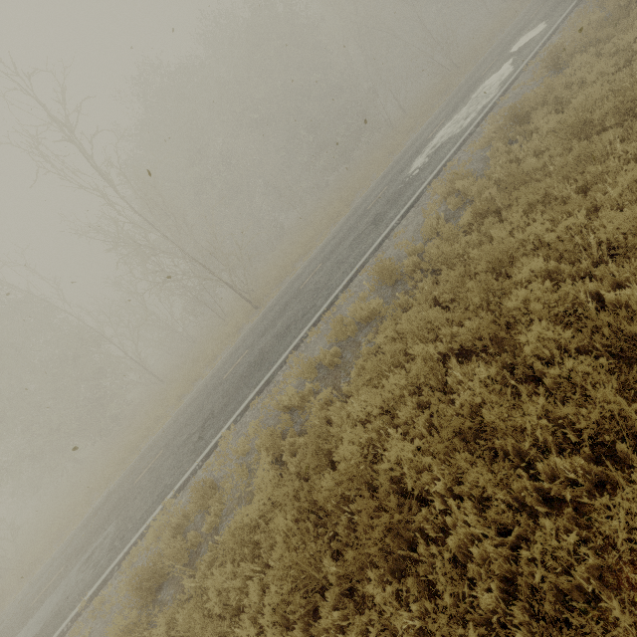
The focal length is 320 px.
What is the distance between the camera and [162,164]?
1148 inches

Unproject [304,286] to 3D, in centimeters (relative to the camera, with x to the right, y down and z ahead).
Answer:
(-62, -140, 1375)

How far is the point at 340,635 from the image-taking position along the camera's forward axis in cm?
333

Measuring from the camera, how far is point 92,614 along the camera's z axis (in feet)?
26.3

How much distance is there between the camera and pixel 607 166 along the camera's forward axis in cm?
526

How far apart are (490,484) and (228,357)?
1334 centimetres

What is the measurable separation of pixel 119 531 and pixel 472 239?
12.9m

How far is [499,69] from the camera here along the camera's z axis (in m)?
14.9

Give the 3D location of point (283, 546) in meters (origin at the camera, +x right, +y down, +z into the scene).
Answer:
(-0.52, 3.36, 4.69)

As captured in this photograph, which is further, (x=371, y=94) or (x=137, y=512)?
(x=371, y=94)

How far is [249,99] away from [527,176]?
29.8m

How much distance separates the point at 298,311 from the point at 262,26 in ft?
86.9

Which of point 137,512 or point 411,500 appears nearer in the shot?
point 411,500

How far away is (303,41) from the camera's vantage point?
2842cm

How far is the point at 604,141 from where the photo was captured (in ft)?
18.7

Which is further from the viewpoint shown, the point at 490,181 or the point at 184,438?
the point at 184,438

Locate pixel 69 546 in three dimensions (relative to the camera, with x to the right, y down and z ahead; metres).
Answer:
(-10.05, 9.21, 12.84)

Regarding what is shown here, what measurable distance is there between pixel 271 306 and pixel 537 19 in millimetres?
19734

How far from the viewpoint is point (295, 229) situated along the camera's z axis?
32.1 metres

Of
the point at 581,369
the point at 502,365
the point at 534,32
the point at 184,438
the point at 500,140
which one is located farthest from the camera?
the point at 534,32

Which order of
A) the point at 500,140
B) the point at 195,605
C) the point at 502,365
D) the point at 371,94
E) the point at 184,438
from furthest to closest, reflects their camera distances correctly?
the point at 371,94, the point at 184,438, the point at 500,140, the point at 195,605, the point at 502,365

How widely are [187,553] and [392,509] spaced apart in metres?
5.57

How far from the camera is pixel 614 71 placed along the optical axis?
24.1 ft
